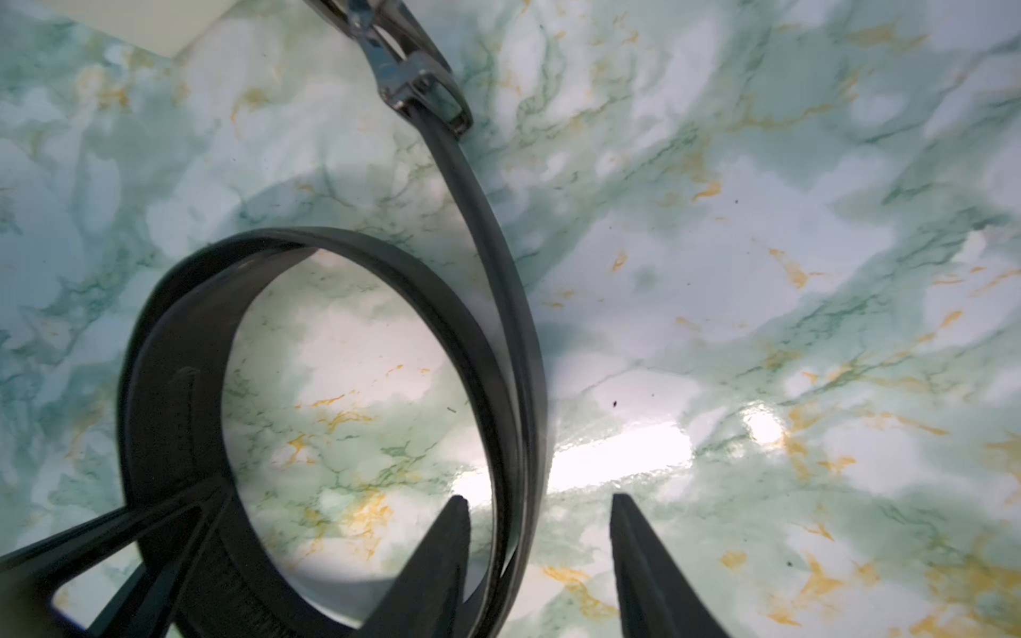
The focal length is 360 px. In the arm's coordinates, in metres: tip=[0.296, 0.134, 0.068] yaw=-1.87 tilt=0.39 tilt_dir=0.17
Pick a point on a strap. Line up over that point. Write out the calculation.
Strap: pixel (165, 387)
Where the gripper would land: (554, 423)
Offset right in the picture ~ -0.177 m
Offset up in the picture ~ 0.010 m
Picture right, in the arm's axes = (cos(yaw), sin(yaw)) = (cos(-1.87), sin(-1.87)) = (-0.295, -0.956)
Picture up, in the arm's axes = (-sin(yaw), cos(yaw)) = (0.956, -0.295)
Move = offset right * picture right + offset up * picture up = -0.177 * (-0.295, -0.956) + 0.010 * (0.956, -0.295) = (0.062, 0.166) m
Goal = tip + move = (0.296, 0.134) + (0.062, 0.166) = (0.358, 0.300) m
Length of the move = sqrt(0.062**2 + 0.166**2) = 0.177 m
Lined up before the move (within 0.02 m)? 0.177 >= 0.02, so no
